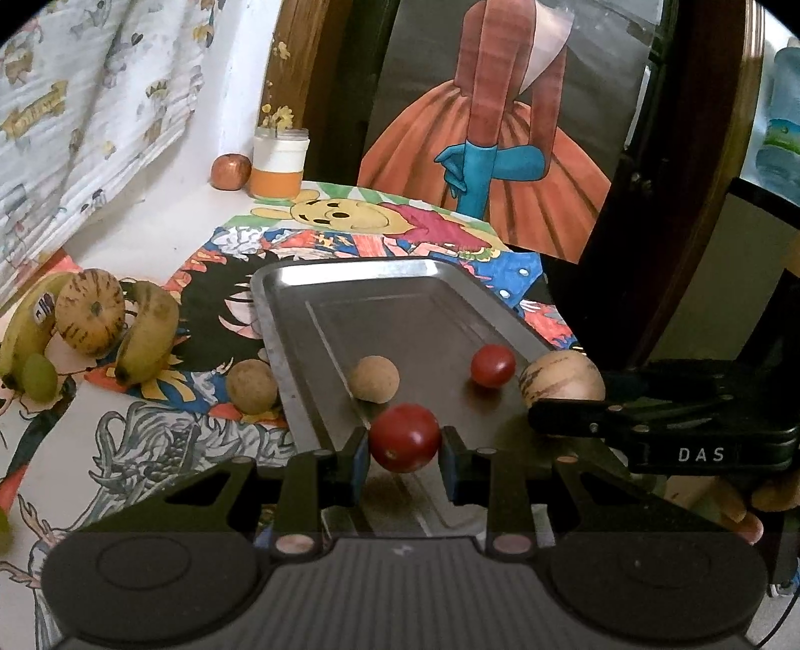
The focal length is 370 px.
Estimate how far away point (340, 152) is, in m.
0.727
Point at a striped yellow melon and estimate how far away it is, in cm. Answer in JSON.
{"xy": [90, 318], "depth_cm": 16.1}
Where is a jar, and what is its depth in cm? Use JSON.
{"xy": [278, 163], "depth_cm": 45.0}
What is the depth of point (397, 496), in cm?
16.3
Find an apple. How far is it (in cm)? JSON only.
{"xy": [230, 171], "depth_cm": 47.1}
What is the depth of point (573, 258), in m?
0.872
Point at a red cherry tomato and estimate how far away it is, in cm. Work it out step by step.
Location: (404, 436)
Edges: (375, 460), (434, 415)
Apparent size = √((434 − 375)² + (460 − 415)²) = 74 px
Real size ≈ 3.0 cm
Distance from the camera = focal length × real size ÷ apparent size = 370 × 3.0 ÷ 74 = 15.0 cm
